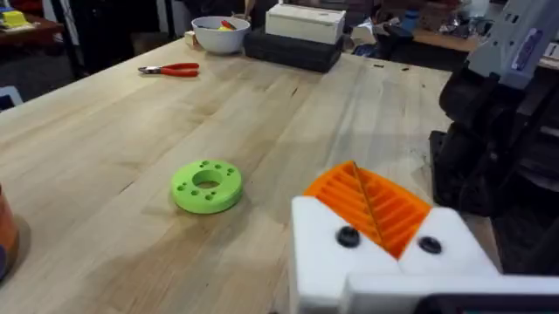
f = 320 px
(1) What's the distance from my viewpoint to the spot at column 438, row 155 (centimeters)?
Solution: I'd estimate 48.2 cm.
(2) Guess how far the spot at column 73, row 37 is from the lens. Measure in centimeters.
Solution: It's roughly 229.6 cm from the lens.
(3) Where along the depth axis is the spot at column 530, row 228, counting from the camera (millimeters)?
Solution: Around 1407 mm.
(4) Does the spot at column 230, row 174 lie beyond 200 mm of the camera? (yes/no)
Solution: yes
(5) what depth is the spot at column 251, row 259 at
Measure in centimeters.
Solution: 33.4 cm, roughly.
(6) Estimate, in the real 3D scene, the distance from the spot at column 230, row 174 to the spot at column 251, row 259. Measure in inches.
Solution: approx 4.8 in
